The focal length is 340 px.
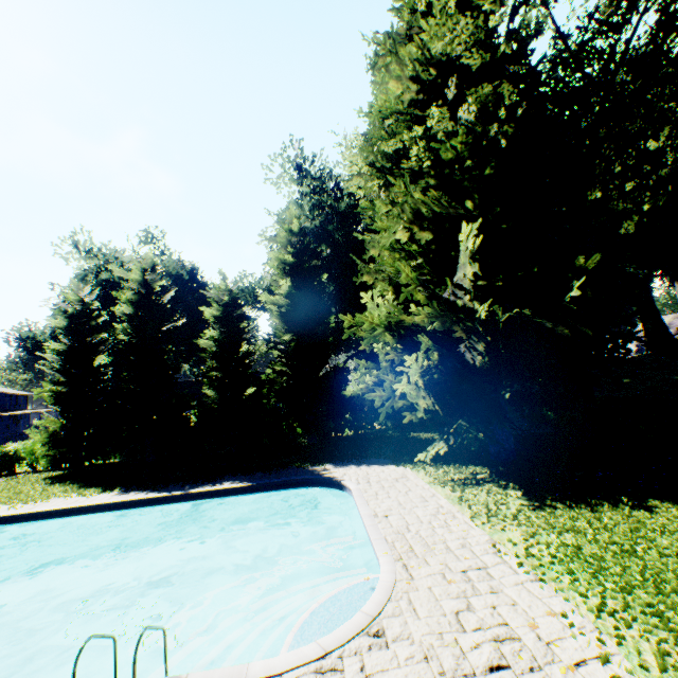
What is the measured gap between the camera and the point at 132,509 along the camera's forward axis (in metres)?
13.8

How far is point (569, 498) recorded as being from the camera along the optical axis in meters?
9.40

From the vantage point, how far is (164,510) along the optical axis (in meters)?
13.8

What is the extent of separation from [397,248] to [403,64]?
7430 millimetres

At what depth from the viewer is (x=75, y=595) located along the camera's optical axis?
458 inches

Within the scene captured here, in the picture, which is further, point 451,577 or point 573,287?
point 573,287

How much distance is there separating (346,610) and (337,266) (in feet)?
105

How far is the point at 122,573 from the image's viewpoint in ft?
41.8

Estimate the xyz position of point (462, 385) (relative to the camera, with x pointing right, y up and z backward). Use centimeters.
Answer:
(503, -188, -1381)

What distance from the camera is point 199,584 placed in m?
11.1

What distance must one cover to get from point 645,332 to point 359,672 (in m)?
44.8

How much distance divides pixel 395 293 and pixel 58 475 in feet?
73.9

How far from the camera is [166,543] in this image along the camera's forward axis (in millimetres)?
13680

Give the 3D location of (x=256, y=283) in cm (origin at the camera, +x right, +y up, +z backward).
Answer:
(-805, 546, -3325)

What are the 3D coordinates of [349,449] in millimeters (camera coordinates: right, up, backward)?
(583, -6409, -19625)

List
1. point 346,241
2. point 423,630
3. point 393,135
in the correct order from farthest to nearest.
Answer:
1. point 346,241
2. point 393,135
3. point 423,630

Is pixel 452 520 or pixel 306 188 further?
pixel 306 188

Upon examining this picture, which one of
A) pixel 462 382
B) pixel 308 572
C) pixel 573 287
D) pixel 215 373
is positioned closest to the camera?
pixel 573 287

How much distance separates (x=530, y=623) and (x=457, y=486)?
6.38 m

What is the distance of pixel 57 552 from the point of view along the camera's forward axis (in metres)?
13.3

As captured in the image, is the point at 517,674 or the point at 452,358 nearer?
the point at 517,674

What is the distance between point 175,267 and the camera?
41844mm

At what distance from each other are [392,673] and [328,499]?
385 inches
